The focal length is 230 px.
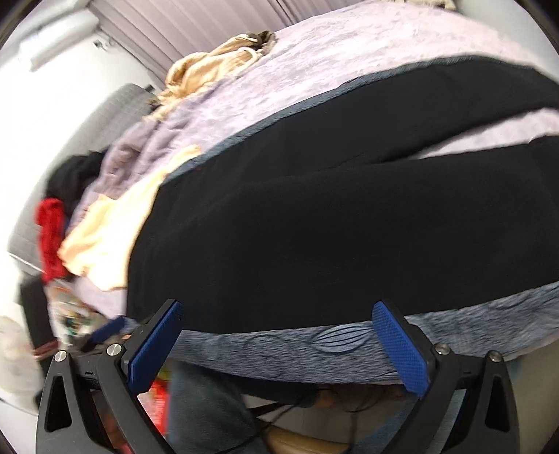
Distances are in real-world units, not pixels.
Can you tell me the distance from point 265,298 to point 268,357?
0.162 feet

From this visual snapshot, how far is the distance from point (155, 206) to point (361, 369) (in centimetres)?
40.4

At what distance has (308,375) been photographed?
14.4 centimetres

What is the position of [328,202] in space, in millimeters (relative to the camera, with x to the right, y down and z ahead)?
(33, -17, 151)

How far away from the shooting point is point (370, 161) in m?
0.181

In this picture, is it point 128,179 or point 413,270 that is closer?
point 413,270

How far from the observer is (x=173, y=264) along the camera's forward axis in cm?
23.8

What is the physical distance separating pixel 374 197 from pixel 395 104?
0.496 feet

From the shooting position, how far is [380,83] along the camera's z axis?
0.762 feet

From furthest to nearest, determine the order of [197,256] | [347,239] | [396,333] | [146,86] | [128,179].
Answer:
[146,86] → [128,179] → [197,256] → [347,239] → [396,333]

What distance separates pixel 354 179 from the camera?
0.146 meters

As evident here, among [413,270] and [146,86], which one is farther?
[146,86]

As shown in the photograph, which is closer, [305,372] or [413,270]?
[413,270]

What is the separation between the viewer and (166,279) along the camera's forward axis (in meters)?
0.238

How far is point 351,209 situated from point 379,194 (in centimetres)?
2.2

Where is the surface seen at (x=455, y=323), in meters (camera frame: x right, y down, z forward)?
(0.108, 0.057, 0.096)

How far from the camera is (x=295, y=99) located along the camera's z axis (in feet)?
1.112

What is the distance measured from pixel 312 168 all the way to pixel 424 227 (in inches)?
4.95

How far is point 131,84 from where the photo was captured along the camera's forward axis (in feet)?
4.461

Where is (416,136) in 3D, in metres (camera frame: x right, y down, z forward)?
(0.124, -0.083, 0.165)

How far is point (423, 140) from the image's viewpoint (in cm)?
15.9

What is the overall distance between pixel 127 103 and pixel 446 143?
1980 mm

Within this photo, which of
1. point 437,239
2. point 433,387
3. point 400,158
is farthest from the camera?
point 400,158
